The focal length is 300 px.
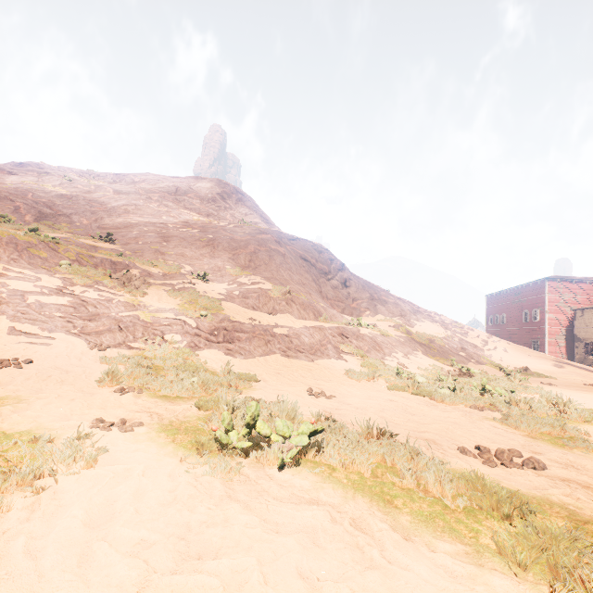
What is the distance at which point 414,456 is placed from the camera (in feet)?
10.2

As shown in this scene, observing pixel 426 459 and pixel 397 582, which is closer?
pixel 397 582

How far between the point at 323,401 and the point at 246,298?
8.49 meters

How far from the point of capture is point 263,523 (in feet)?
6.42

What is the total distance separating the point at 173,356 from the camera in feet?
24.7

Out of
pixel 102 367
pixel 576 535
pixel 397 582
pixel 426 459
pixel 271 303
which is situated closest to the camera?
pixel 397 582

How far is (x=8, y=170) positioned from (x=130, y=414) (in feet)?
113

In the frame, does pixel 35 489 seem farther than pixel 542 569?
Yes

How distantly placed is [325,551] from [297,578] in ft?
0.86

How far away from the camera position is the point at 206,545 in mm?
1738

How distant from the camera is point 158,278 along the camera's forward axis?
504 inches

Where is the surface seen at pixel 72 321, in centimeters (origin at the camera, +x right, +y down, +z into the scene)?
(-568, 62, 752)

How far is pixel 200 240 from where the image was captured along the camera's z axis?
756 inches

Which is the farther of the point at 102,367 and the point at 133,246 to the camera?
the point at 133,246

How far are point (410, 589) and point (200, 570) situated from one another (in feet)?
3.59

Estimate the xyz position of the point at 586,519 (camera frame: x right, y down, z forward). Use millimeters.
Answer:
(2331, 1794, 2387)

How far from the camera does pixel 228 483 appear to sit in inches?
95.6

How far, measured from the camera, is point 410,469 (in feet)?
9.34

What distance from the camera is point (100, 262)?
11812 millimetres

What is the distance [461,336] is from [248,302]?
2095cm

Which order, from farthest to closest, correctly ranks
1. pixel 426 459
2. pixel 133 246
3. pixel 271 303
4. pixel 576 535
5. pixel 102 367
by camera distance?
1. pixel 133 246
2. pixel 271 303
3. pixel 102 367
4. pixel 426 459
5. pixel 576 535

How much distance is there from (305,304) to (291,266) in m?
6.57

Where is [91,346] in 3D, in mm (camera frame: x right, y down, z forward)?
(-4732, 1164, 6836)
